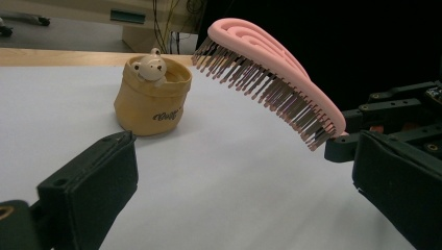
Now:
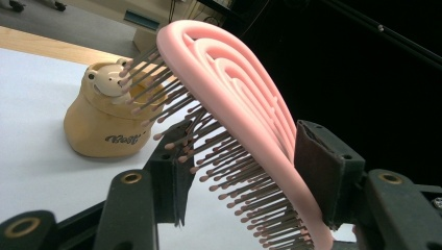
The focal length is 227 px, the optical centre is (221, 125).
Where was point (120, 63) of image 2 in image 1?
[154, 52]
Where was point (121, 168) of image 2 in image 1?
[168, 140]
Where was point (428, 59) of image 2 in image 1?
out of view
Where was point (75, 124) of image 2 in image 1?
[126, 111]
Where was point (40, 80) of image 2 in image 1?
[80, 86]
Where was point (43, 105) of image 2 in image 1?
[92, 105]
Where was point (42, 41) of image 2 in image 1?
[63, 54]
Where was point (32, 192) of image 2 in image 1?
hidden
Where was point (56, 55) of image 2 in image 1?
[80, 64]
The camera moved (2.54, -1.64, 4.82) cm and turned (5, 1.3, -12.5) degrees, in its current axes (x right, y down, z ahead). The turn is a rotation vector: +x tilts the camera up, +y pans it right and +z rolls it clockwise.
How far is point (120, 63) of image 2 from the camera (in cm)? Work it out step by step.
Same point in image 1: (154, 52)
Lens distortion: small
Without the rotation = (154, 52) rotated by (-5, -1.3, 12.5) degrees = (165, 60)
Parallax in x = 165 - 120 = 45 px
Pixels from centre = 165 - 221 = -56 px
Depth = (focal length * move right - pixels from centre * move ahead) / parallax = (227 * 2.54 - (-56) * 4.82) / 45 = (576.58 - (-269.92)) / 45 = 846.5 / 45 = 18.8 cm
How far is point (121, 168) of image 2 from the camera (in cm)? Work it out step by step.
Same point in image 1: (168, 140)
Lens distortion: small
Without the rotation = (168, 140) rotated by (-5, -1.3, 12.5) degrees = (158, 147)
Parallax in x = 158 - 121 = 37 px
Pixels from centre = 158 - 221 = -63 px
Depth = (focal length * move right - pixels from centre * move ahead) / parallax = (227 * 2.54 - (-63) * 4.82) / 37 = (576.58 - (-303.66)) / 37 = 880.24 / 37 = 23.8 cm
